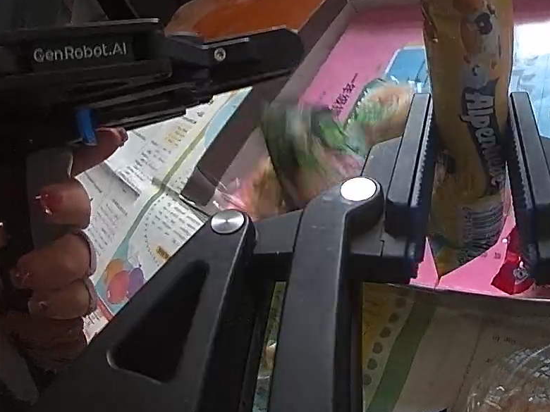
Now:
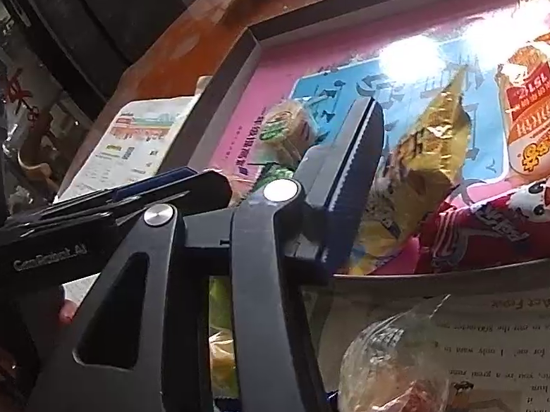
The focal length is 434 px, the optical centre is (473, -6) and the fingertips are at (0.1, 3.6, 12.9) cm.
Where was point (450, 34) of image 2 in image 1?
out of view
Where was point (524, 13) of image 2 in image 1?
out of view
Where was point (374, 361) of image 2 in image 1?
[533, 399]
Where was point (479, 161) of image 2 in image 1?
out of view
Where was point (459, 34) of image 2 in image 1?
out of view
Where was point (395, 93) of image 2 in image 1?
[523, 83]
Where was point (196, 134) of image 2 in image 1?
[270, 94]
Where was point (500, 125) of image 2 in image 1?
out of view
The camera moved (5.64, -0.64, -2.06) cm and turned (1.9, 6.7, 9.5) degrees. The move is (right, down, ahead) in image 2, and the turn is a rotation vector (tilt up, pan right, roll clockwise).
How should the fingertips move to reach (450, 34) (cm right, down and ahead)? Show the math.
Match in image 1: out of view, so can't triangulate
Depth ~ 29.2 cm
Right of the camera = (x - centre x) * depth / focal length = (450 - 473) * 29.2 / 434 = -1.5 cm
Down from the camera = (y - centre y) * depth / focal length = (34 - (-6)) * 29.2 / 434 = 2.7 cm
Offset = (right, down, depth) - fingertips = (-1.5, 2.7, 29.2) - (0.1, 3.6, 12.9) = (-1.6, -0.9, 16.3) cm
If I closed now, would that point be between the fingertips? no
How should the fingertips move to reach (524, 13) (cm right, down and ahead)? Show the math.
Match in image 1: out of view, so can't triangulate
Depth ~ 28.0 cm
Right of the camera = (x - centre x) * depth / focal length = (524 - 473) * 28.0 / 434 = 3.3 cm
Down from the camera = (y - centre y) * depth / focal length = (13 - (-6)) * 28.0 / 434 = 1.2 cm
Offset = (right, down, depth) - fingertips = (3.3, 1.2, 28.0) - (0.1, 3.6, 12.9) = (3.2, -2.4, 15.1) cm
If I closed now, would that point be between the fingertips? no
